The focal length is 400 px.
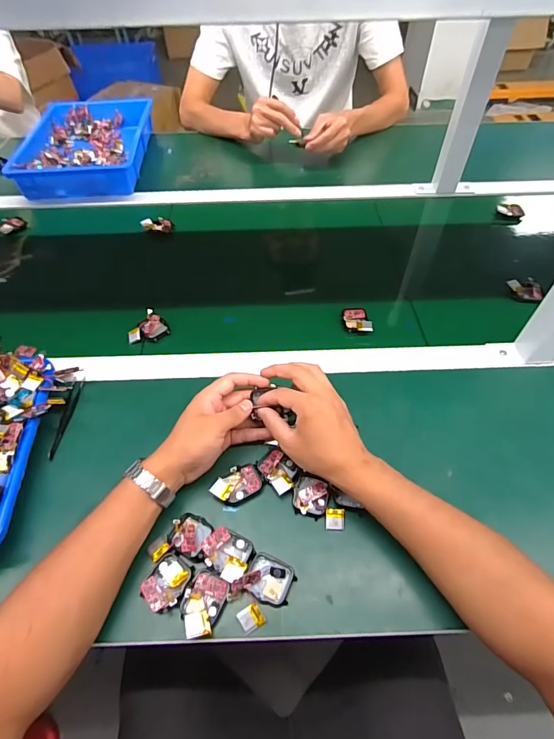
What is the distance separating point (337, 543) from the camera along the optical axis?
415 mm

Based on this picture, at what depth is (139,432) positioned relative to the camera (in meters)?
0.56

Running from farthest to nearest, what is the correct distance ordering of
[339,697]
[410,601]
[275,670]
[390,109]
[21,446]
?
[390,109]
[275,670]
[339,697]
[21,446]
[410,601]

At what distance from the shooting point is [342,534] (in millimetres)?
420

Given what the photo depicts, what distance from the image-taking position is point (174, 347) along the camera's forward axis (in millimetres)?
591

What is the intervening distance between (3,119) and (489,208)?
1201 millimetres

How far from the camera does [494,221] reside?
752mm

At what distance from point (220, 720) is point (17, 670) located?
326 millimetres

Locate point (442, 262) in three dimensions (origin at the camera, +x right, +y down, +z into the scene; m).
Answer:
(0.362, -0.235, 0.883)

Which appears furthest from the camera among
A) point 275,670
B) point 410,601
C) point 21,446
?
point 275,670

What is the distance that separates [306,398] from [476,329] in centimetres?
40.0

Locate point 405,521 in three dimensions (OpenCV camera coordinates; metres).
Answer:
(0.118, 0.140, 0.372)

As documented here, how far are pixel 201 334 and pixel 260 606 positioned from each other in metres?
0.36

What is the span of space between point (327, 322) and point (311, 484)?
26.0 cm

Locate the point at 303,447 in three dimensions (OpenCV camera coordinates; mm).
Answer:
(27, 78, 404)

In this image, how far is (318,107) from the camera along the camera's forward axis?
3.391ft

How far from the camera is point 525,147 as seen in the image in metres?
1.99

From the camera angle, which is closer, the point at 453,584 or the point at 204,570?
the point at 453,584

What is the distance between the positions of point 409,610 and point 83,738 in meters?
0.90

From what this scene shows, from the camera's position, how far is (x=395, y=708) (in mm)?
517

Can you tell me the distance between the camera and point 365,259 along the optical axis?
1090 mm

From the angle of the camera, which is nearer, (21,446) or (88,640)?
(88,640)

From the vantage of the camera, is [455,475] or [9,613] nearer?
[9,613]
